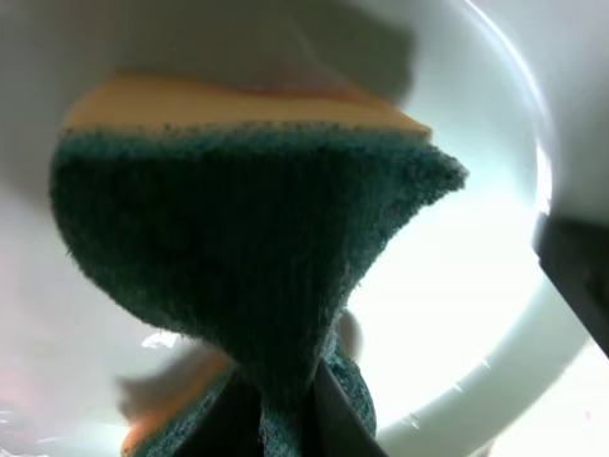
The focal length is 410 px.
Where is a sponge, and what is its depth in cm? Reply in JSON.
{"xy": [236, 196], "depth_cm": 6.9}
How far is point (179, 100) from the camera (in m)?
0.078
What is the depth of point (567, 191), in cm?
10.8
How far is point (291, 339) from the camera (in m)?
0.073
